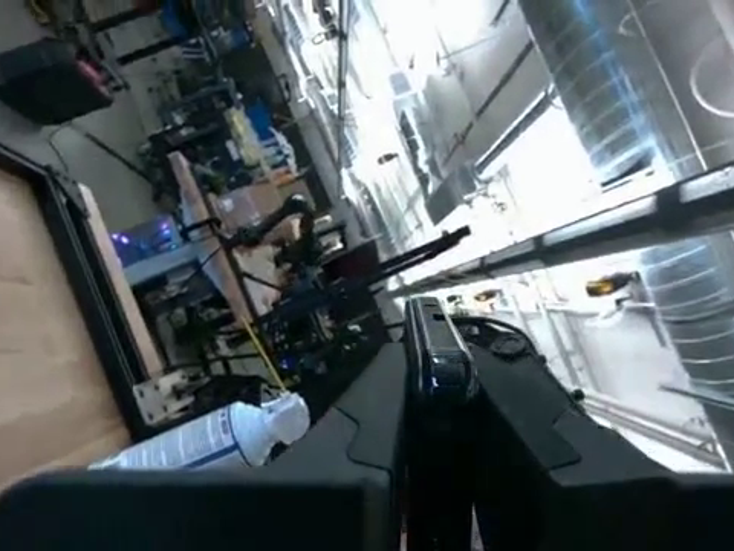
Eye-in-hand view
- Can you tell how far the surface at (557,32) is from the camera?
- Roughly 2.70 meters
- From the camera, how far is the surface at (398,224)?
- Roughly 5.34 meters
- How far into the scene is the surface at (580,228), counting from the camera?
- Roughly 2.63 meters
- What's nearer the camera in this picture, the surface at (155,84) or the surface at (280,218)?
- The surface at (280,218)
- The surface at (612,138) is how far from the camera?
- Roughly 2.59 meters
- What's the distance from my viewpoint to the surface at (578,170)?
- Roughly 3.10 meters
